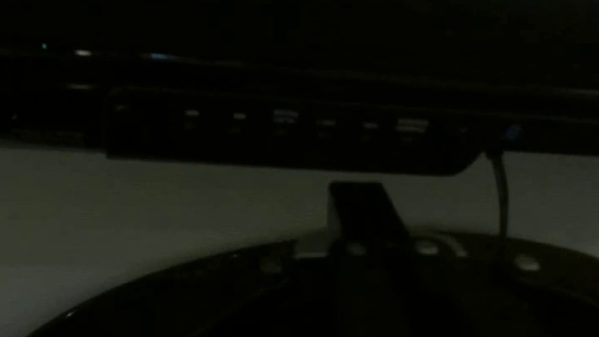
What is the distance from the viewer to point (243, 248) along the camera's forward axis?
27.9cm

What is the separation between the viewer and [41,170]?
245 millimetres

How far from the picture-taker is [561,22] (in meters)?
0.210

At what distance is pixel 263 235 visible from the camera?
279mm

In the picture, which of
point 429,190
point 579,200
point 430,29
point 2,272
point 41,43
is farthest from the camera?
point 579,200

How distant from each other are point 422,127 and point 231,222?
0.117 meters

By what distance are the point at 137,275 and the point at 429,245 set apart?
173 millimetres

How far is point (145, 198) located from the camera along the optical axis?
0.259 m

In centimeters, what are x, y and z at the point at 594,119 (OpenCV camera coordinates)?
(9.0, -1.5, 19.6)

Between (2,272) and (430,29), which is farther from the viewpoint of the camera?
(2,272)

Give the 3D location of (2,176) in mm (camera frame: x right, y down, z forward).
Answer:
(-122, 3, 242)

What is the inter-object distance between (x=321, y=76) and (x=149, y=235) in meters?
0.132

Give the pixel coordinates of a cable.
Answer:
(501, 198)

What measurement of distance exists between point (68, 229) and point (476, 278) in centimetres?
19.1

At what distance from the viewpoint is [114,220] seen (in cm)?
26.0

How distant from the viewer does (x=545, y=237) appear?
1.028 feet

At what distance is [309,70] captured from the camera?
170 millimetres

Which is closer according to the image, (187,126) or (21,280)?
(187,126)
